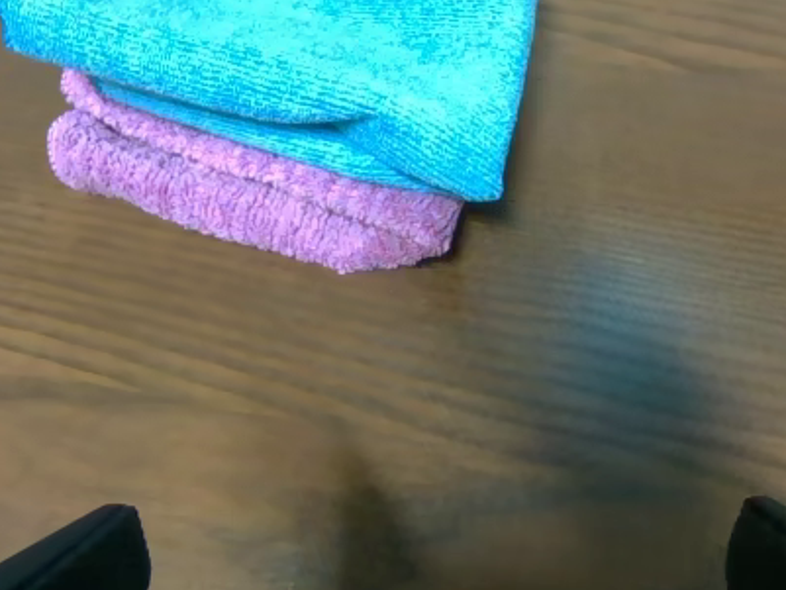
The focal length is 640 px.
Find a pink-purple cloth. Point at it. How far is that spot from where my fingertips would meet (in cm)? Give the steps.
Where the fingertips would meet: pixel (420, 532), depth ≈ 9.5 cm
Pink-purple cloth: pixel (255, 196), depth ≈ 21.6 cm
Forward = object depth - fingertip depth = 21.6 - 9.5 = 12.1 cm
Right of the fingertips ≈ -5.7 cm
Down from the fingertips ≈ -7.1 cm
Straight-line distance = √(forward² + right² + down²) = √(12.1² + (-5.7)² + (-7.1)²) = 15.1 cm
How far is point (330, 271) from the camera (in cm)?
22.1
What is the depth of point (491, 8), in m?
0.209
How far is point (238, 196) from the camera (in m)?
0.215
